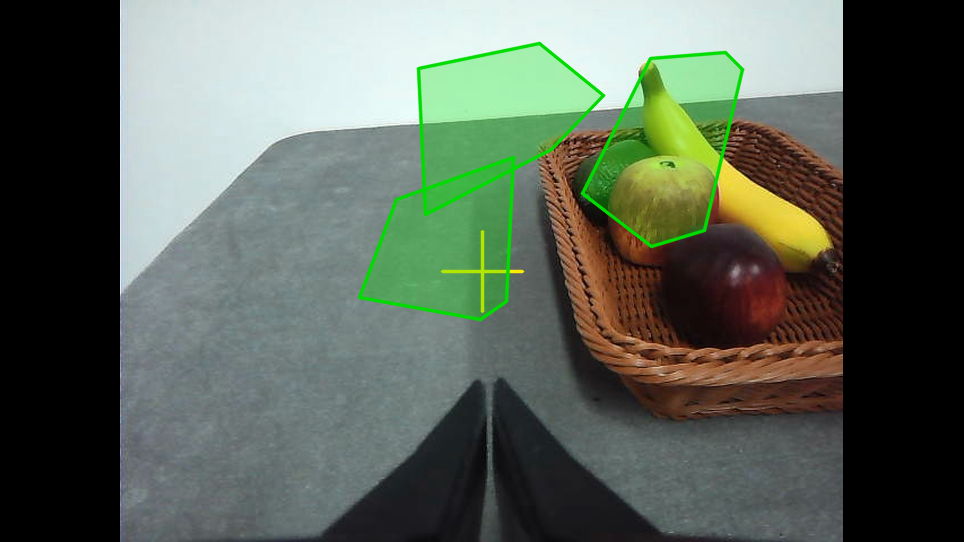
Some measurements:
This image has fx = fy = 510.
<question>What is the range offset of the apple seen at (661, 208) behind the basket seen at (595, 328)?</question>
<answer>approx. 9.0 cm</answer>
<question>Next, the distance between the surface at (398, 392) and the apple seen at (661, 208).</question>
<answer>approx. 19.1 cm</answer>
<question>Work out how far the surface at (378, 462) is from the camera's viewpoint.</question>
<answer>approx. 24.7 cm</answer>
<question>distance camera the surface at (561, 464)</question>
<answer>approx. 8.3 cm</answer>
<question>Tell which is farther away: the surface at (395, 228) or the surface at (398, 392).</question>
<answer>the surface at (395, 228)</answer>
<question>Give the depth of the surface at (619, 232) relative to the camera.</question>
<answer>approx. 34.2 cm</answer>
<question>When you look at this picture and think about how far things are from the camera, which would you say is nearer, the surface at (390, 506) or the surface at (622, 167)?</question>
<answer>the surface at (390, 506)</answer>
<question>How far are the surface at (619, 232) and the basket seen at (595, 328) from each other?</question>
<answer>approx. 13.4 cm</answer>
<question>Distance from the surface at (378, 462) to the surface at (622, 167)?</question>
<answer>approx. 26.1 cm</answer>
